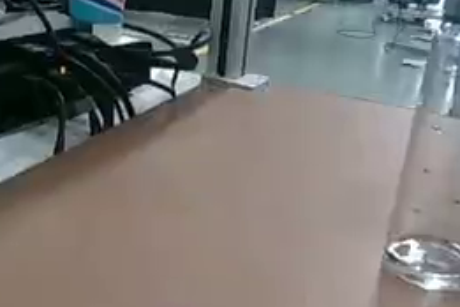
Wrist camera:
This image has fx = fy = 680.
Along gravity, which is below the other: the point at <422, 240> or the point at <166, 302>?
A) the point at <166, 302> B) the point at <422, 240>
A
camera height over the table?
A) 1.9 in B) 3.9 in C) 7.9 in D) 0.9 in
C
